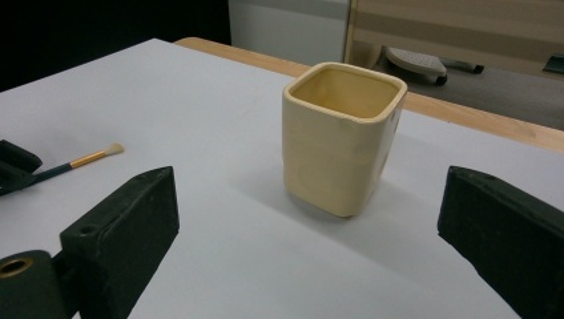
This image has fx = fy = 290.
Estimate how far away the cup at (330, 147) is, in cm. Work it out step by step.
Physical size ≈ 12.7 cm
Edges: (316, 205), (351, 65)
Size in pixels = √((351 - 316)² + (205 - 65)²) = 144 px
Distance from the camera = focal length · physical size / size in pixels = 290 · 12.7 / 144 = 25.6 cm
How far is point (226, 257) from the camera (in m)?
0.234
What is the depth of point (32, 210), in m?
0.272
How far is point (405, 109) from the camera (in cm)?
43.4
